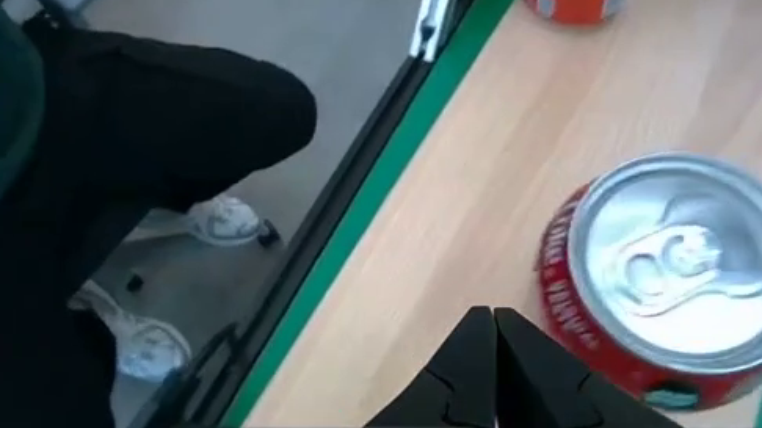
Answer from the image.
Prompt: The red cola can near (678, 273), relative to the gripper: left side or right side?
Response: Right.

